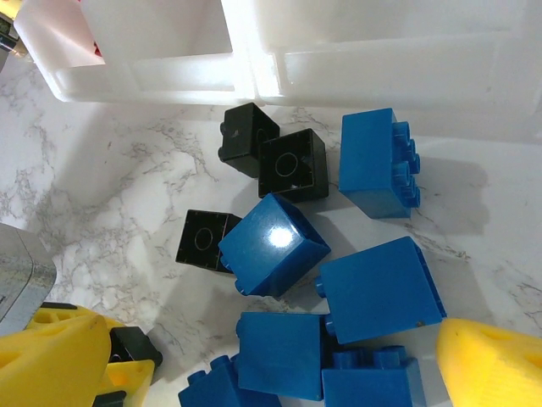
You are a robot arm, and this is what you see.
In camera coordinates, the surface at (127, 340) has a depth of one hundred ninety-nine millimetres.
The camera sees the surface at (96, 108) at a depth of three hundred thirty-one millimetres.
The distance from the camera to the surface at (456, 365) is eighty-five millimetres.
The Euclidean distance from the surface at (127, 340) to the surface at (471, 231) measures one hundred ninety-four millimetres.
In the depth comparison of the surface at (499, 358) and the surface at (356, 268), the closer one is the surface at (499, 358).
